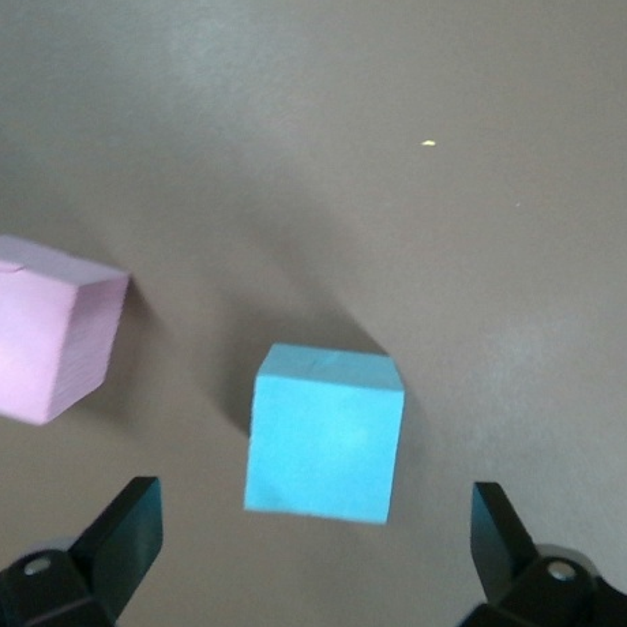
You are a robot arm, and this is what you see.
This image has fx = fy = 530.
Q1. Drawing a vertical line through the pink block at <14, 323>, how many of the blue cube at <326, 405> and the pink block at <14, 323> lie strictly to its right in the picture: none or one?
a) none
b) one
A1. b

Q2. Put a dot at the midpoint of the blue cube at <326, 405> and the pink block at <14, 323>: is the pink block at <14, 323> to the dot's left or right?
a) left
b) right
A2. a

